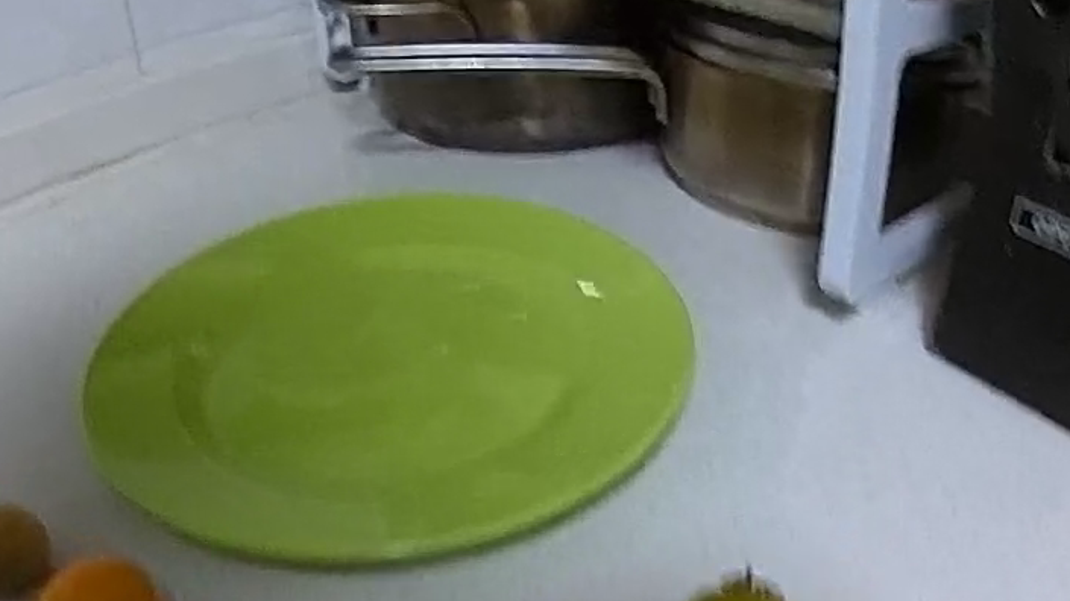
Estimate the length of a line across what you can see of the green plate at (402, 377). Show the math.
True size ≈ 21.4 cm
Opposite edges: (84, 420), (692, 339)
Apparent size = √((692 − 84)² + (420 − 339)²) = 613 px
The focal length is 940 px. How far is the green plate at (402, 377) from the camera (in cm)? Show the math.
Depth = focal length × true size ÷ apparent size = 940 × 21.4 ÷ 613 = 32.8 cm
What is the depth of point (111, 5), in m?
0.521
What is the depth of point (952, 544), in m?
0.256
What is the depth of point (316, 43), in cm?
59.8
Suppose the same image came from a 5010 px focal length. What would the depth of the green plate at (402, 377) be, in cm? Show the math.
Depth = focal length × true size ÷ apparent size = 5010 × 21.4 ÷ 613 = 174.9 cm
